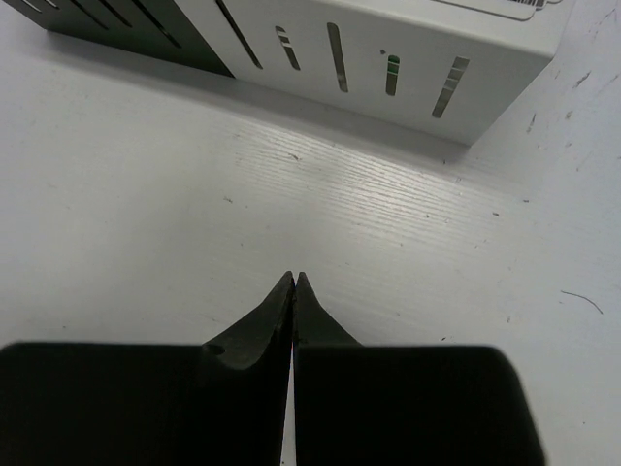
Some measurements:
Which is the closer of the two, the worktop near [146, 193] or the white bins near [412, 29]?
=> the white bins
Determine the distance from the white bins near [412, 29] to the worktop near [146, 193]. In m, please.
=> 0.239 metres
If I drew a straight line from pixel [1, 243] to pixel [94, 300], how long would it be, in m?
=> 0.105 metres
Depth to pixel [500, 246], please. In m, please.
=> 0.265 metres
